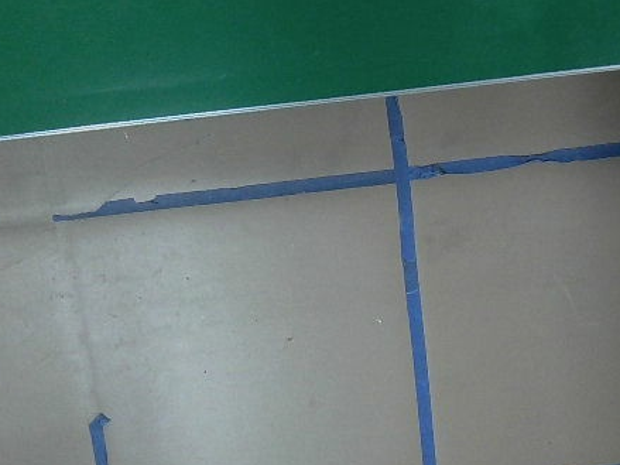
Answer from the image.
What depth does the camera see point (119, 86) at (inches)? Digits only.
15.4
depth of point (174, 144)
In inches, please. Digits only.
18.6
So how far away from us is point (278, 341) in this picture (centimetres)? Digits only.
48.2
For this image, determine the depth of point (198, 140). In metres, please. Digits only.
0.471
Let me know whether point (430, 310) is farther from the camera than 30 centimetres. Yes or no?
yes
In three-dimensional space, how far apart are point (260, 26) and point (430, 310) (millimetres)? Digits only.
226
